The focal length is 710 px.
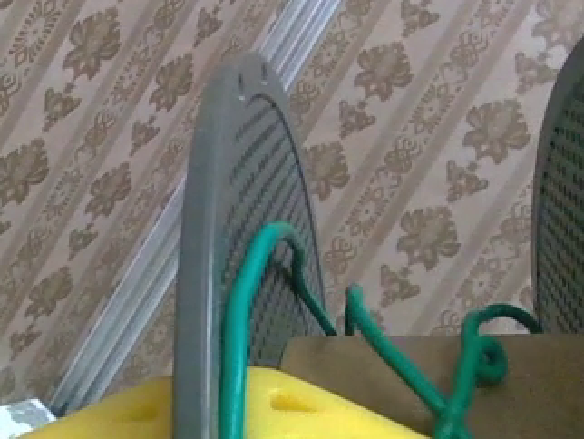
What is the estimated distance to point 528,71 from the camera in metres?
0.772

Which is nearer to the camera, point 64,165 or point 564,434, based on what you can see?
point 564,434

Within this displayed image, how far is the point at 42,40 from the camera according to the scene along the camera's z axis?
54.9cm

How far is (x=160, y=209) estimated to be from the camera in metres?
0.862

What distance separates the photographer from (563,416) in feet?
0.420

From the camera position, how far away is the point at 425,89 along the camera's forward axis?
2.641 feet

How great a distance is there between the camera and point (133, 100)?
27.27 inches

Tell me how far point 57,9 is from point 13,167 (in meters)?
0.152

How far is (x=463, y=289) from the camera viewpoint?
78.0cm

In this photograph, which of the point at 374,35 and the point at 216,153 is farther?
the point at 374,35

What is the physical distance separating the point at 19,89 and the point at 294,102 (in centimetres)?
37.6

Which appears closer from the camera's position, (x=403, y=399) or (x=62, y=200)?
(x=403, y=399)

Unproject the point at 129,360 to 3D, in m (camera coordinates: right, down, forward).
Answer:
(-0.209, 0.180, 0.908)

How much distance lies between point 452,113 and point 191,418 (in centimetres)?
76.3

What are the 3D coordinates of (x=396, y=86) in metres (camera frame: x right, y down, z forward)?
(0.117, -0.152, 0.816)

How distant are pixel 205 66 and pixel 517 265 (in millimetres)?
387

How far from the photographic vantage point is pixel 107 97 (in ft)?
2.166
